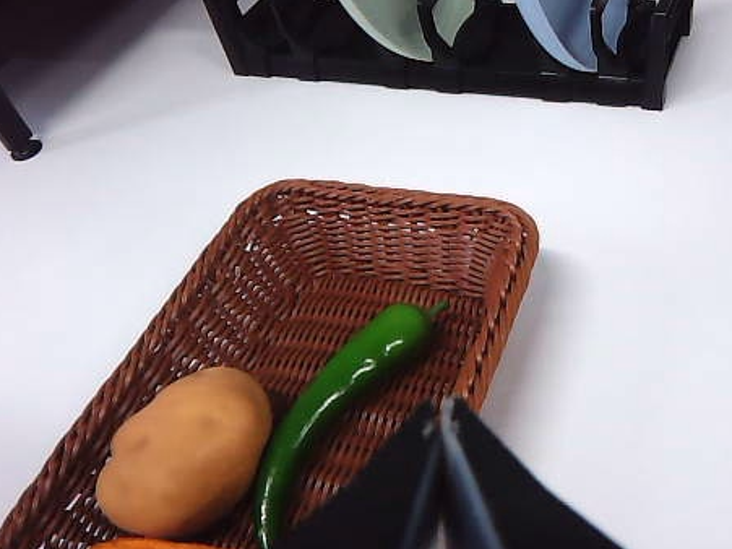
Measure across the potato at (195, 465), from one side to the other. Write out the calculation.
True size ≈ 6.5 cm
Edge pixels: (145, 406), (231, 507)
Apparent size = √((231 - 145)² + (507 - 406)²) = 133 px
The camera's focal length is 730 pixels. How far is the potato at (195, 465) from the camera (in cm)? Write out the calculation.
Distance = focal length · true size / apparent size = 730 · 6.5 / 133 = 35.7 cm
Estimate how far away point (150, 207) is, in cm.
59.1
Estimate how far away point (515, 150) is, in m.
0.565
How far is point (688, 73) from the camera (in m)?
0.592
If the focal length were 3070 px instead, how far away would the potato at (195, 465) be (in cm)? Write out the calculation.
Distance = focal length · true size / apparent size = 3070 · 6.5 / 133 = 150.0 cm
